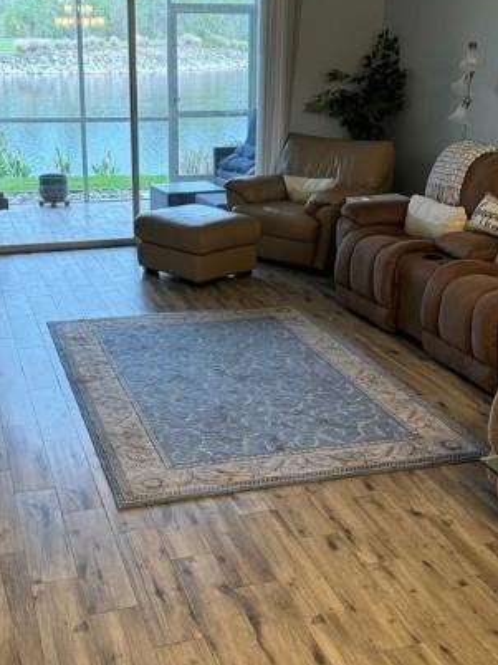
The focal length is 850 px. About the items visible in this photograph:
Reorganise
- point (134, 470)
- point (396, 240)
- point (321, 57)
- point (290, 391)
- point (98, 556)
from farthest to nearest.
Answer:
point (321, 57) > point (396, 240) > point (290, 391) > point (134, 470) > point (98, 556)

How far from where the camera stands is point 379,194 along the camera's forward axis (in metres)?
5.81

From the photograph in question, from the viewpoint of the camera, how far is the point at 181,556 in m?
2.72

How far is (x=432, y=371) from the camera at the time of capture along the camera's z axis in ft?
13.8

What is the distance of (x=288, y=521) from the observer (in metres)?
2.93

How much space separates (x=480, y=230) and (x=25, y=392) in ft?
8.41

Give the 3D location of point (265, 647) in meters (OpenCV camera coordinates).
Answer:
(0.04, 0.84, 2.35)

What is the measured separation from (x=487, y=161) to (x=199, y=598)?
132 inches

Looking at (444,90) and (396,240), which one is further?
(444,90)

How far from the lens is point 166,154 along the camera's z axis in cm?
669

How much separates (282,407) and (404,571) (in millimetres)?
1182

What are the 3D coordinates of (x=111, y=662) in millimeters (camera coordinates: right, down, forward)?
(-356, 849, 2272)

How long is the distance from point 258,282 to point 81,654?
11.7 ft

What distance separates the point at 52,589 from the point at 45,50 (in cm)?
467

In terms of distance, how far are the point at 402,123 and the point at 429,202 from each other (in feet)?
5.86

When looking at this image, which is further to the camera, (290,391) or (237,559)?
(290,391)

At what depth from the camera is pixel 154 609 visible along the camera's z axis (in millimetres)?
2482

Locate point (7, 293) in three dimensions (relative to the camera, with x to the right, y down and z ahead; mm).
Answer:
(-1510, -248, 5303)

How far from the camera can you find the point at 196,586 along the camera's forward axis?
102 inches

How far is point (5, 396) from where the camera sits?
3.84 metres

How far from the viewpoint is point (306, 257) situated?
18.8ft

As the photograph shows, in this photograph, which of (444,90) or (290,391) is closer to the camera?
(290,391)

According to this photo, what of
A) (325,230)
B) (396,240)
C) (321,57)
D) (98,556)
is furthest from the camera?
(321,57)
